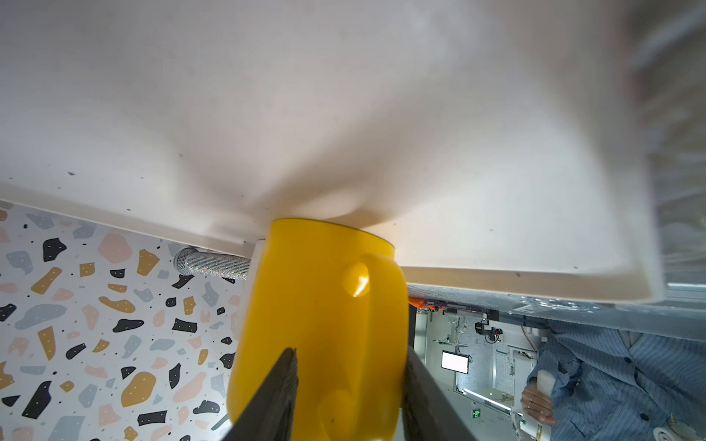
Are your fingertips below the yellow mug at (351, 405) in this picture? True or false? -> False.
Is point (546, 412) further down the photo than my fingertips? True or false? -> True.
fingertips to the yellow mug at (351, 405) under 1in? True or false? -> True.
